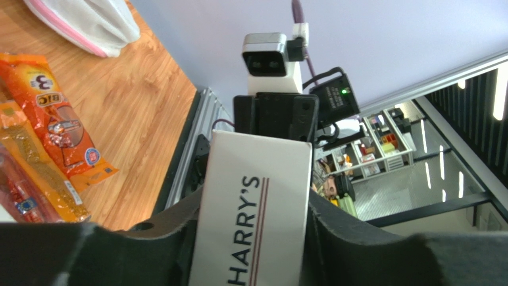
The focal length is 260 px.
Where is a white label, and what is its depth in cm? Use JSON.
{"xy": [71, 189], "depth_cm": 29.6}
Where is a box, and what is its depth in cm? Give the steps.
Location: (254, 199)
Endpoints: (200, 207), (305, 222)
Span in the image = sqrt((305 - 200)^2 + (222 - 207)^2) = 106 px
Physical span: about 3.6 cm
Distance from the camera = focal length * physical span / span in the image = 260 * 3.6 / 106 = 8.8 cm
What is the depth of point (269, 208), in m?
0.087
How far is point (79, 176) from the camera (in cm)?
31.8
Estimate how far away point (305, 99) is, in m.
0.249
